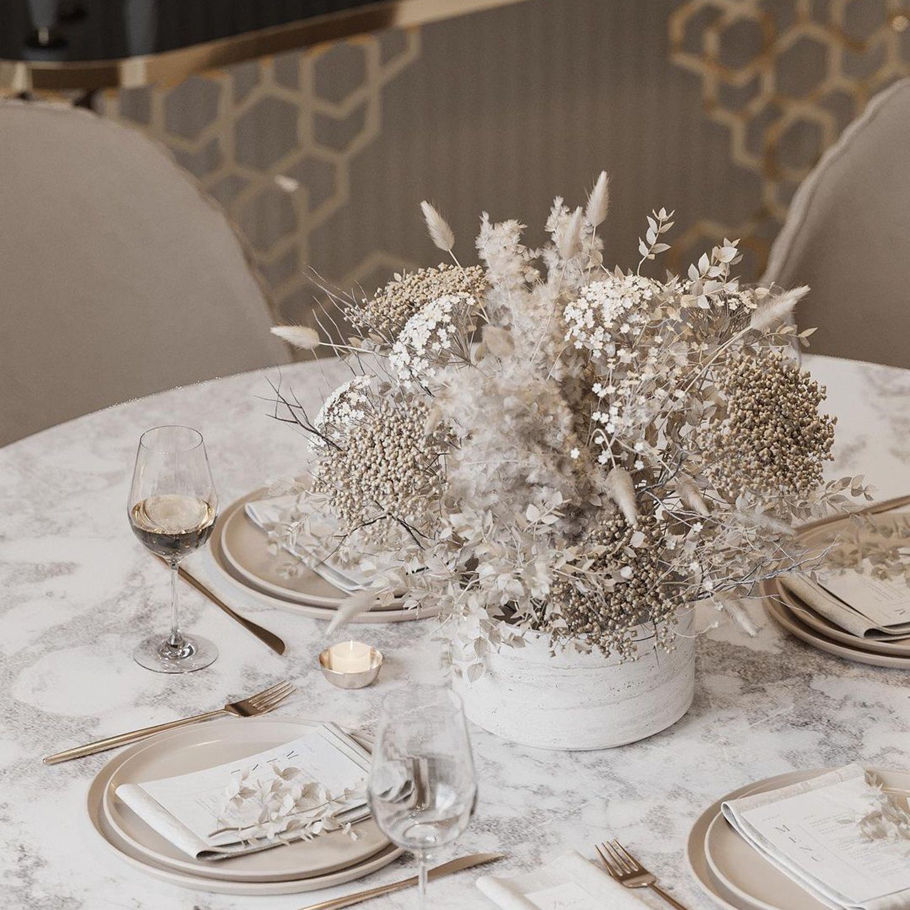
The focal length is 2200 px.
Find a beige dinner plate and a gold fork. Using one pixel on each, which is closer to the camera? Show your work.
Beige dinner plate: at (254, 866), depth ≈ 157.0 cm
Gold fork: at (231, 707), depth ≈ 177.3 cm
Comparison: 157.0 < 177.3
Closer to the camera: beige dinner plate
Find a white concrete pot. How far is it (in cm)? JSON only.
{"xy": [582, 693], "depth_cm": 168.9}
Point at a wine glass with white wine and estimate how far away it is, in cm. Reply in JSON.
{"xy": [172, 531], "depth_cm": 182.7}
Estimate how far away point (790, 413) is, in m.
1.637
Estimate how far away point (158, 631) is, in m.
1.893
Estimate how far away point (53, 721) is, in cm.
175.7
